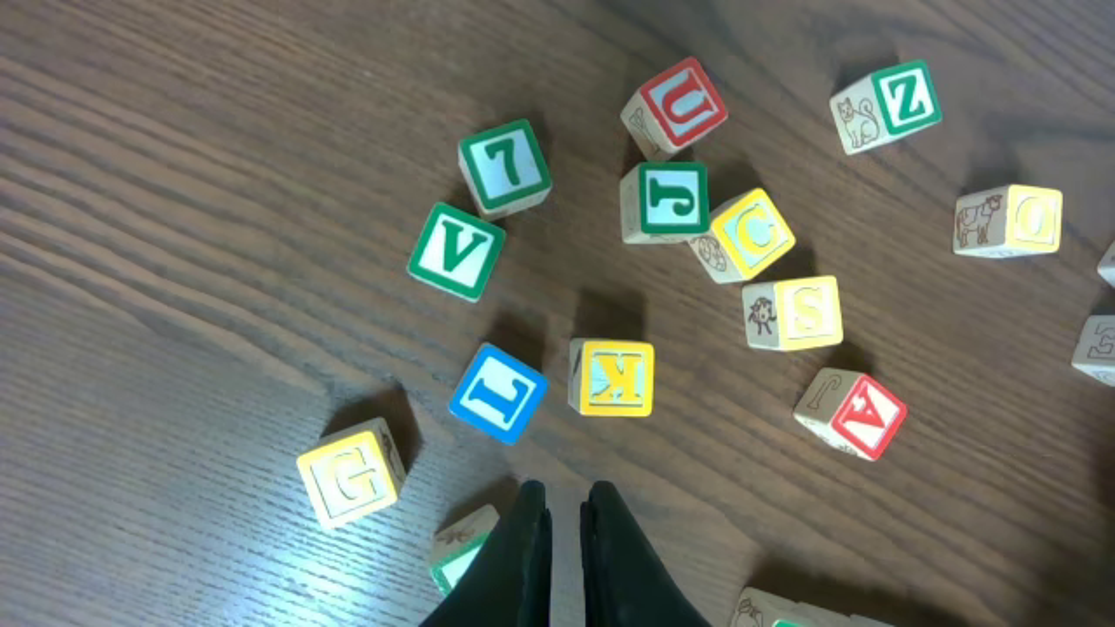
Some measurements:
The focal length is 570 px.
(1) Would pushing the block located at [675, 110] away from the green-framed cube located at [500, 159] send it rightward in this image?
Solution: yes
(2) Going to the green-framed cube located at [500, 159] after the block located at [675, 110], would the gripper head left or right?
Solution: left
